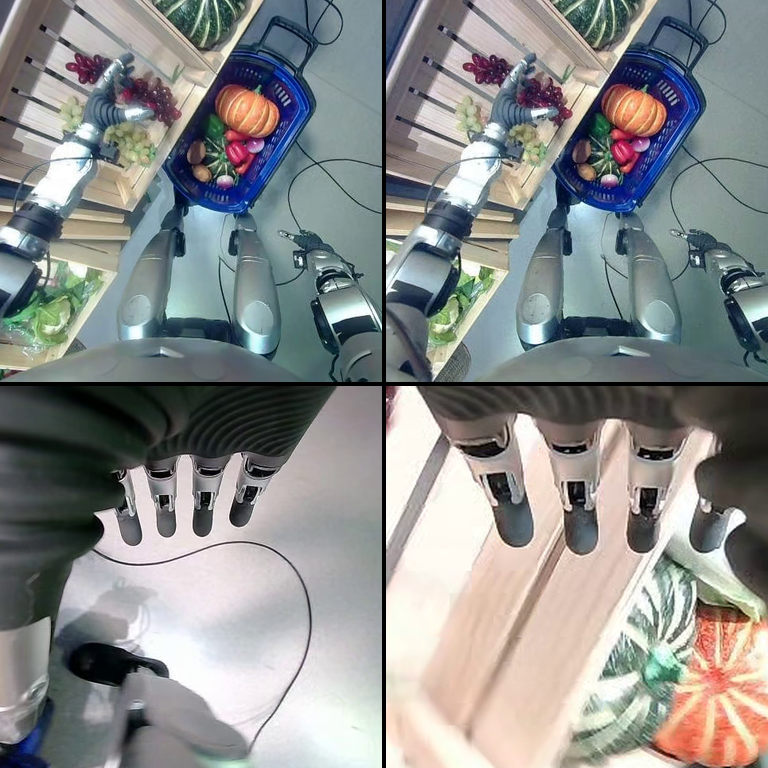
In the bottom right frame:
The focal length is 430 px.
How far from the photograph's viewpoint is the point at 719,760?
472 mm

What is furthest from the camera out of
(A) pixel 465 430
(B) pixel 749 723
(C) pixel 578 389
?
(B) pixel 749 723

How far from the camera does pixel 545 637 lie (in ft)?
0.94

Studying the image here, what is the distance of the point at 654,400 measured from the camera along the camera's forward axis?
88mm

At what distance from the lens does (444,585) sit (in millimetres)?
322

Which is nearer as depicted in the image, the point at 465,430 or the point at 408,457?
the point at 465,430

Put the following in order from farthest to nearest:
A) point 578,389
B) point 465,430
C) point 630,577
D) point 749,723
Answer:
point 749,723 → point 630,577 → point 465,430 → point 578,389

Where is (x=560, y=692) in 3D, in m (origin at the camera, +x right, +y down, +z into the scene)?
(-0.011, 0.074, 0.269)

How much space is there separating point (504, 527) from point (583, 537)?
0.04 m

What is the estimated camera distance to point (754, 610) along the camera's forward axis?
444mm

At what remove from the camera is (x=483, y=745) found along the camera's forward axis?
0.938 ft

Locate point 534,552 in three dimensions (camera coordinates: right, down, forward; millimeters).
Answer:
(-30, -16, 311)

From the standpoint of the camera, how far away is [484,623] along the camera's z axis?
316mm

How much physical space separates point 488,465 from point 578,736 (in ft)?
0.75

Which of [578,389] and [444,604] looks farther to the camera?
[444,604]

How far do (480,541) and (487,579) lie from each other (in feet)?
0.09

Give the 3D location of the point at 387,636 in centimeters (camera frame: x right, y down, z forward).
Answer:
(-13.0, 4.2, 30.7)

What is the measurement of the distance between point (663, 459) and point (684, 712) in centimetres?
39.2

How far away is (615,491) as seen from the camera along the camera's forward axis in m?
0.29

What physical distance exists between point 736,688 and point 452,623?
0.32m

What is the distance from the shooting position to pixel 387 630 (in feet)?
1.00

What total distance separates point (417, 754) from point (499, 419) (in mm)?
239

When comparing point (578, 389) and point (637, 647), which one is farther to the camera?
point (637, 647)
